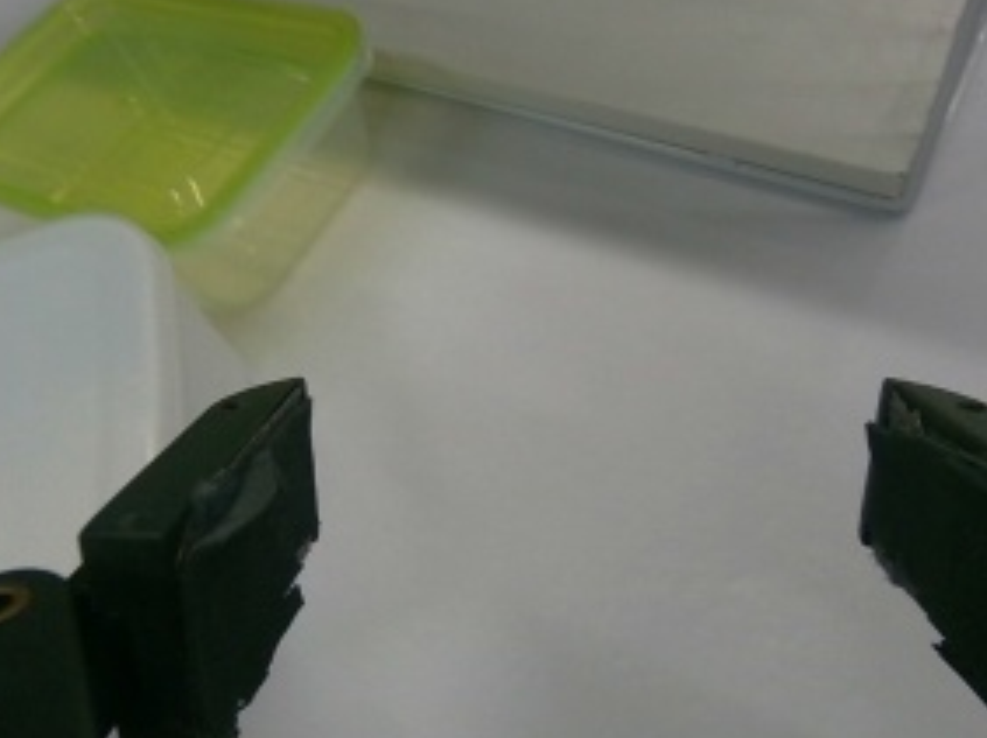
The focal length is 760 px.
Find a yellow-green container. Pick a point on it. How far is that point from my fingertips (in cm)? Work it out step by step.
Where the fingertips would meet: pixel (584, 425), depth ≈ 11.2 cm
Yellow-green container: pixel (162, 110), depth ≈ 29.5 cm
Forward = object depth − fingertip depth = 29.5 − 11.2 = 18.3 cm
Right of the fingertips ≈ -15.0 cm
Down from the fingertips ≈ -11.2 cm
Distance = √(forward² + right² + down²) = √(18.3² + (-15.0)² + (-11.2)²) = 26.2 cm
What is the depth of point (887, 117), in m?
0.233
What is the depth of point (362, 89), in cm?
31.0
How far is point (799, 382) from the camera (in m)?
0.210
